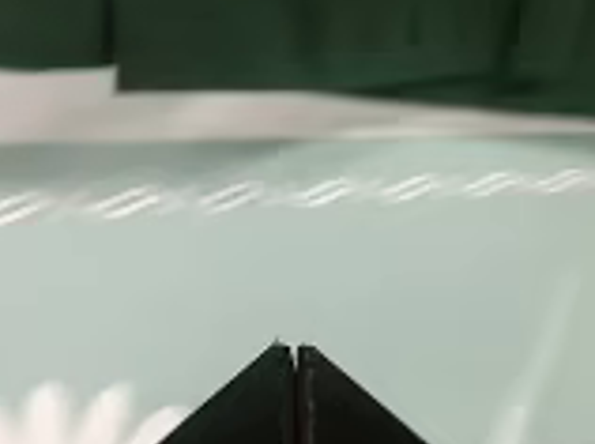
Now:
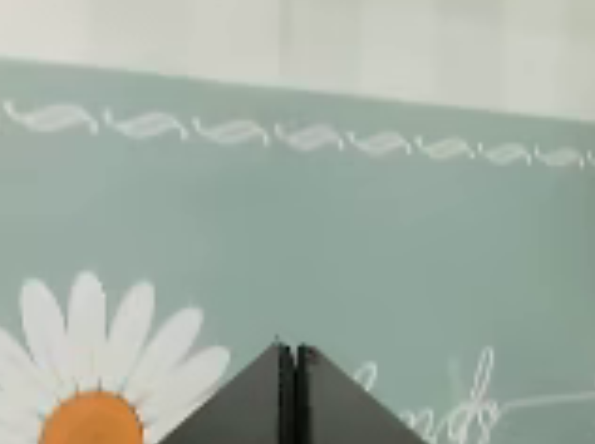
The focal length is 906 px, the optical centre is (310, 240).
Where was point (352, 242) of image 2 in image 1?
[366, 306]
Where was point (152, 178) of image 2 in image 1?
[130, 262]
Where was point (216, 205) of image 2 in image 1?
[206, 283]
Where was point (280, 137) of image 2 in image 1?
[281, 196]
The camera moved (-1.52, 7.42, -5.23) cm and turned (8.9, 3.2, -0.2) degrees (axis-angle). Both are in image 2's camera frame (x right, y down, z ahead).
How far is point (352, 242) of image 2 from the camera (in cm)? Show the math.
Match in image 1: (366, 306)
Lens distortion: small
With the camera's turn undone = (366, 306) rotated by (-8.9, -3.2, 0.2) degrees = (315, 450)
Disparity in y = 450 − 242 = 208 px
Pixels from centre = 450 − 240 = 210 px
Depth = (focal length × move down − pixels from centre × move ahead) / disparity = (906 × 7.42 − 210 × (-5.23)) / 208 = (6722.52 − (-1098.3)) / 208 = 7820.82 / 208 = 37.6 cm
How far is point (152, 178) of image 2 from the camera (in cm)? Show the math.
Match in image 1: (130, 262)
Lens distortion: small
With the camera's turn undone = (130, 262) rotated by (-8.9, -3.2, 0.2) degrees = (73, 405)
Disparity in y = 405 − 178 = 227 px
Pixels from centre = 405 − 240 = 165 px
Depth = (focal length × move down − pixels from centre × move ahead) / disparity = (906 × 7.42 − 165 × (-5.23)) / 227 = (6722.52 − (-862.95)) / 227 = 7585.47 / 227 = 33.4 cm
